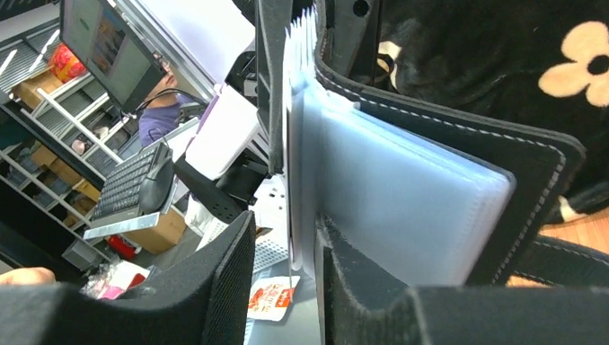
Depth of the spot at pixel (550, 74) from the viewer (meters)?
0.420
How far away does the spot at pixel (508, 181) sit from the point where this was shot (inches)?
4.4
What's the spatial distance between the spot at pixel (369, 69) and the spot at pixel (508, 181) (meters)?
0.121
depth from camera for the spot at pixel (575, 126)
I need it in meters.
0.446
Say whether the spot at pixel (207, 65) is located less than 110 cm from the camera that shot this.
Yep
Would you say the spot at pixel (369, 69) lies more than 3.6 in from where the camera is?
Yep
